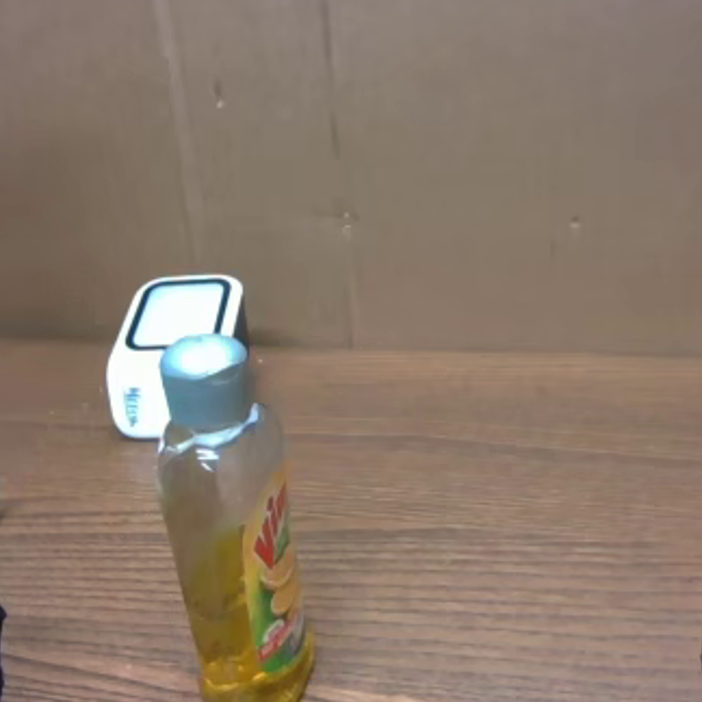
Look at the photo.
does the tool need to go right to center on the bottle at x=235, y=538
no

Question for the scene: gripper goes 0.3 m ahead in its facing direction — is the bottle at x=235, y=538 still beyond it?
no

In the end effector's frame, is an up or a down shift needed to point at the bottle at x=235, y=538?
down

